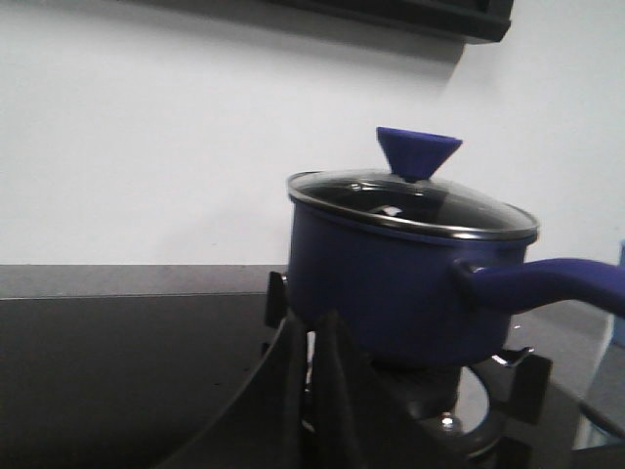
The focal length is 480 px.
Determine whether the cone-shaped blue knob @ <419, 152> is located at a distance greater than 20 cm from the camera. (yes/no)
yes
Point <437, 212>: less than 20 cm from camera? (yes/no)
no
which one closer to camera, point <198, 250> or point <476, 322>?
point <476, 322>
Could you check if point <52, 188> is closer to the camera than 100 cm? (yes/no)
yes
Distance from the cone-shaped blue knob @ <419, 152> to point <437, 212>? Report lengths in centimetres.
5.1 cm
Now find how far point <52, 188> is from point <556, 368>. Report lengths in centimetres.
51.9 cm
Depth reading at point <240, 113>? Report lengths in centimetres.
53.8 cm
